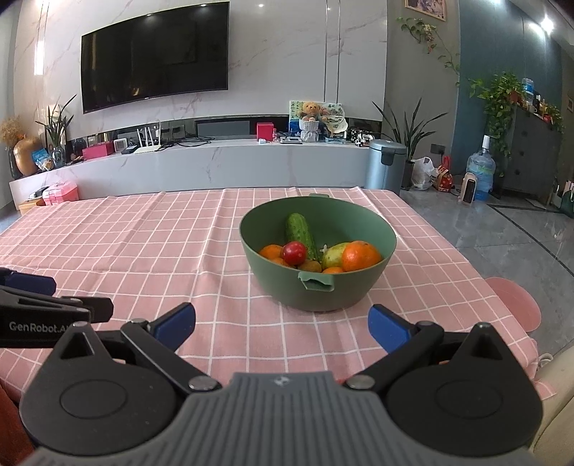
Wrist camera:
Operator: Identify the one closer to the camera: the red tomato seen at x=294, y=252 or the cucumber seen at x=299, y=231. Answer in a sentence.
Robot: Out of the red tomato seen at x=294, y=252 and the cucumber seen at x=299, y=231, closest to the camera is the red tomato.
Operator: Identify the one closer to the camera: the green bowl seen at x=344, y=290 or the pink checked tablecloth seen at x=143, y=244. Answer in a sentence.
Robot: Out of the green bowl seen at x=344, y=290 and the pink checked tablecloth seen at x=143, y=244, closest to the camera is the green bowl.
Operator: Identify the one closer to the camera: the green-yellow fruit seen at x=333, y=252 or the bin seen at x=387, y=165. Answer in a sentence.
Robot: Out of the green-yellow fruit seen at x=333, y=252 and the bin seen at x=387, y=165, closest to the camera is the green-yellow fruit.
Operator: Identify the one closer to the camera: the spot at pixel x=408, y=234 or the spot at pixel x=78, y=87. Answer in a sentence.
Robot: Out of the spot at pixel x=408, y=234 and the spot at pixel x=78, y=87, closest to the camera is the spot at pixel x=408, y=234.
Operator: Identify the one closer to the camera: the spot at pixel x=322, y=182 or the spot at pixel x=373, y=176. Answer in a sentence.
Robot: Out of the spot at pixel x=322, y=182 and the spot at pixel x=373, y=176, closest to the camera is the spot at pixel x=373, y=176.
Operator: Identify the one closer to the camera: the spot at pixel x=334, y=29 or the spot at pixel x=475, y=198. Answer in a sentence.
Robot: Out of the spot at pixel x=334, y=29 and the spot at pixel x=475, y=198, closest to the camera is the spot at pixel x=334, y=29.
